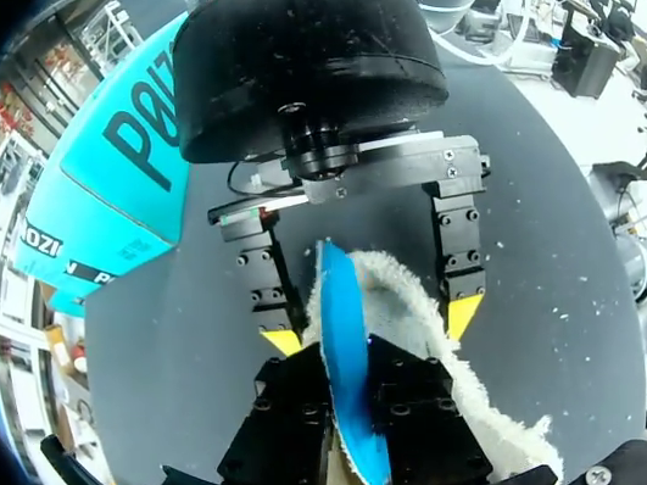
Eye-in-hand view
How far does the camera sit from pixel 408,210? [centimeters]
Close to 18.1 centimeters.
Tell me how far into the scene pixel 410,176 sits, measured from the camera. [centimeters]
9.4 centimeters, roughly.
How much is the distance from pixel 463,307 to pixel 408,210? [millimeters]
Around 90 millimeters, point to point.
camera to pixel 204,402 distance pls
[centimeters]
16.8 centimeters or so.
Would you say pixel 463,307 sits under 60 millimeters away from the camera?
no
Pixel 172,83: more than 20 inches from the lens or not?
no
